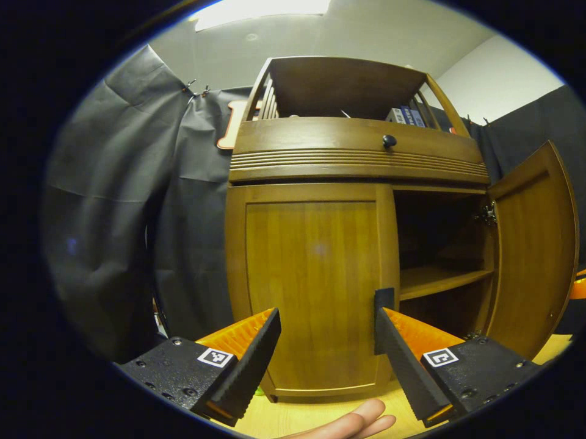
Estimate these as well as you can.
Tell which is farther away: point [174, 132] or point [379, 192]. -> point [174, 132]
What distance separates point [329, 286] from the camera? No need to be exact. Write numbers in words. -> twenty-six centimetres
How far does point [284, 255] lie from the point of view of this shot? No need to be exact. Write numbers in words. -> twenty-seven centimetres
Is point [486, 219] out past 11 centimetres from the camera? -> yes
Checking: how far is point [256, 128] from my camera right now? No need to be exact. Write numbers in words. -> thirty-two centimetres
